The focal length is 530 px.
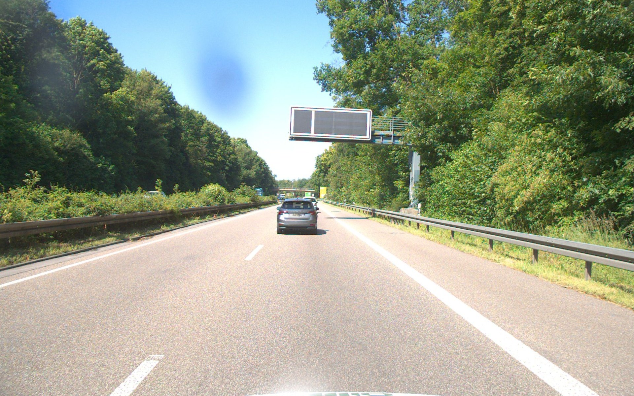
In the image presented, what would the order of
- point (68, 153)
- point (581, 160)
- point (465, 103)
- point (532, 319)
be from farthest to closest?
point (68, 153) → point (465, 103) → point (581, 160) → point (532, 319)

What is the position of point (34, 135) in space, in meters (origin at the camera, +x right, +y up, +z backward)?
(-24.63, 4.86, -45.66)

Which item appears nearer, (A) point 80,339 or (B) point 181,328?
(A) point 80,339

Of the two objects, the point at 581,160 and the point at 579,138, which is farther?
the point at 579,138

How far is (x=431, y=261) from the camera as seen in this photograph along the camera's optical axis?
12887 mm

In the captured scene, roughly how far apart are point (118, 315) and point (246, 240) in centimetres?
1190

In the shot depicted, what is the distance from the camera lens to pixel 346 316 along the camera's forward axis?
6805 millimetres

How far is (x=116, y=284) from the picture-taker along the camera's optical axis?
9031 mm

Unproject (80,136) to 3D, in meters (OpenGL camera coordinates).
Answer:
(-24.79, 5.70, -54.75)

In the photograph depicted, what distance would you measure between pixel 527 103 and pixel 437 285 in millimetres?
11635

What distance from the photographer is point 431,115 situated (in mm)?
29758

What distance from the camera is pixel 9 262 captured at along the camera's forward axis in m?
11.1

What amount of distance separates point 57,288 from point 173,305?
239cm

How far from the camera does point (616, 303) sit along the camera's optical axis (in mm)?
7965

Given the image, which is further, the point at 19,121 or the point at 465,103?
the point at 19,121

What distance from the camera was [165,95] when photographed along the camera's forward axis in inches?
3107

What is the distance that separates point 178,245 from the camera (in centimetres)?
1632

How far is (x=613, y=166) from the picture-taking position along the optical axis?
46.9ft

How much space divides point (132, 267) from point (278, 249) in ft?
16.0

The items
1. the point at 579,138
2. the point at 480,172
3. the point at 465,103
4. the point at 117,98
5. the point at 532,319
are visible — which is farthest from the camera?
the point at 117,98

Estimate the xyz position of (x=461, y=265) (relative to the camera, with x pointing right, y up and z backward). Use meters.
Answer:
(3.20, -1.54, -12.23)

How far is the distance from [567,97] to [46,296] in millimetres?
14116

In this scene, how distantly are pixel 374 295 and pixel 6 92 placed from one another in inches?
1645
